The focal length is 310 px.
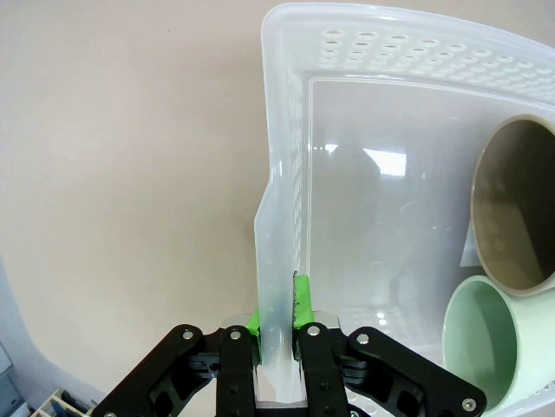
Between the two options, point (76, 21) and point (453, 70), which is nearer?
point (453, 70)

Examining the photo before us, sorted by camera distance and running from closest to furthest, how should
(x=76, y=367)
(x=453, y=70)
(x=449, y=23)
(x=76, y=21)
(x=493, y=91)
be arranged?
(x=449, y=23) → (x=453, y=70) → (x=493, y=91) → (x=76, y=21) → (x=76, y=367)

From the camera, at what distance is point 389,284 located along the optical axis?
0.722ft

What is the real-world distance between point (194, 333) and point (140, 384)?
30 millimetres

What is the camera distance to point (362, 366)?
0.092 meters

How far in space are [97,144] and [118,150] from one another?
0.026m

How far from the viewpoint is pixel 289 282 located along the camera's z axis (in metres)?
0.119

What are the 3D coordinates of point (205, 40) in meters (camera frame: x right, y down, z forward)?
(-0.051, -0.121, 0.194)

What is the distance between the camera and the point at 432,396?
0.227 ft

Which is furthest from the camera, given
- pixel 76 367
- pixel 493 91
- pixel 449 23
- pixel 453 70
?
pixel 76 367

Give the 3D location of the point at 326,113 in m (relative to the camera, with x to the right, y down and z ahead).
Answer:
(0.031, -0.063, 0.190)

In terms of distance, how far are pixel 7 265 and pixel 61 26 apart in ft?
1.149

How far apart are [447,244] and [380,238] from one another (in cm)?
5.2

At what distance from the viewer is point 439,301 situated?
0.220m

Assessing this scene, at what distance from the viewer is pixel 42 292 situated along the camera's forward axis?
329 millimetres

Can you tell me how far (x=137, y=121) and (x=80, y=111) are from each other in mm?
70

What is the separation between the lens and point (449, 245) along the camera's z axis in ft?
0.668

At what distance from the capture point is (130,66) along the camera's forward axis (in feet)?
0.694

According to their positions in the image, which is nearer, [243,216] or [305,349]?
[305,349]

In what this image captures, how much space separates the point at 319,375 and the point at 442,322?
0.195 m

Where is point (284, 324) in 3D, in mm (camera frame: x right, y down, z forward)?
(3, 43, 118)

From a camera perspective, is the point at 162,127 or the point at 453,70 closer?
the point at 453,70

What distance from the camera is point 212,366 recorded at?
100 millimetres
